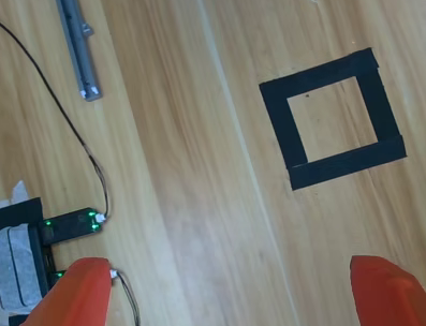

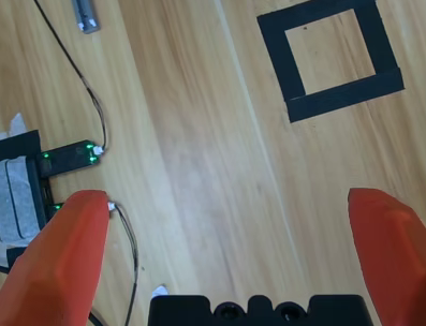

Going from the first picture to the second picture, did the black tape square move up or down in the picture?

up

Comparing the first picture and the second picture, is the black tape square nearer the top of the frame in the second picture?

yes

